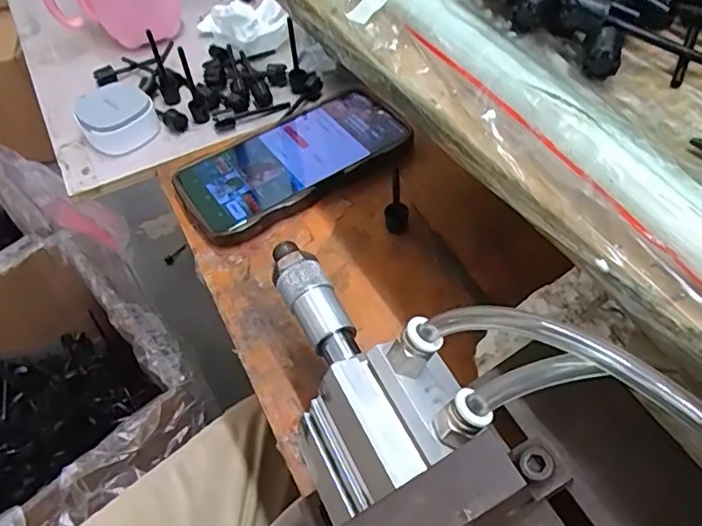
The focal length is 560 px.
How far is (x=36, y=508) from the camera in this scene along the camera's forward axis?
538mm

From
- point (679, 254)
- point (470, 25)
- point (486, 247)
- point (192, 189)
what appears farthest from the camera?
point (192, 189)

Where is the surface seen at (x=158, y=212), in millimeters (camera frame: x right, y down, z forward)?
(-457, -120, 1328)

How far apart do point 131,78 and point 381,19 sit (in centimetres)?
29.4

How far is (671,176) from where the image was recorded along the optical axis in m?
0.178

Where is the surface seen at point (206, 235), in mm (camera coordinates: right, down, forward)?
(-96, -18, 372)

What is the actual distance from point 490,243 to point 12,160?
89.8 centimetres

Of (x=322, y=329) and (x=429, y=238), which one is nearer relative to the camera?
(x=322, y=329)

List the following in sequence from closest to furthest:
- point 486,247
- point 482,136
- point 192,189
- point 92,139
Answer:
point 482,136 → point 486,247 → point 192,189 → point 92,139

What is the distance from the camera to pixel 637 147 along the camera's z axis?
0.186 meters

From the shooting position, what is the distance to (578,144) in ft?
0.635

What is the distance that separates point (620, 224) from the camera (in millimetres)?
180

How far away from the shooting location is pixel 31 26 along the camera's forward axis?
545mm

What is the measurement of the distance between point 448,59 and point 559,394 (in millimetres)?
151

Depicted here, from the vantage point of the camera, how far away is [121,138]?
16.77 inches

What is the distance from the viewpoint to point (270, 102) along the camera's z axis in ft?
1.506

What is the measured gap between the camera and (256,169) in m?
0.392

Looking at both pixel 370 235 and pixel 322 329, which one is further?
pixel 370 235

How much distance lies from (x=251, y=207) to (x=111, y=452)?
336 millimetres

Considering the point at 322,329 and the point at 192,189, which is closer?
the point at 322,329

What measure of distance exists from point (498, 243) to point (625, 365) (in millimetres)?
177

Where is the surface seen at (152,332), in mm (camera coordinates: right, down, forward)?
(-225, 79, 639)

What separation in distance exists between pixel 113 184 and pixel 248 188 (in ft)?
0.382
